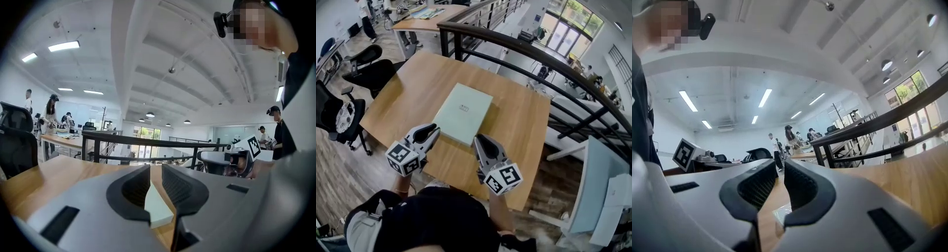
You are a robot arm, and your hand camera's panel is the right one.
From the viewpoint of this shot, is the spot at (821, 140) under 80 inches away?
yes
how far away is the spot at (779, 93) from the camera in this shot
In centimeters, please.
about 428.9 centimeters
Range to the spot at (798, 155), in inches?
about 76.8 inches
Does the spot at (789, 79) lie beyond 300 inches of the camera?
no
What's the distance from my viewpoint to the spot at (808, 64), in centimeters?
about 143.8 centimeters
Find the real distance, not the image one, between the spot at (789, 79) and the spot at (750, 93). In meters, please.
about 1.835 meters
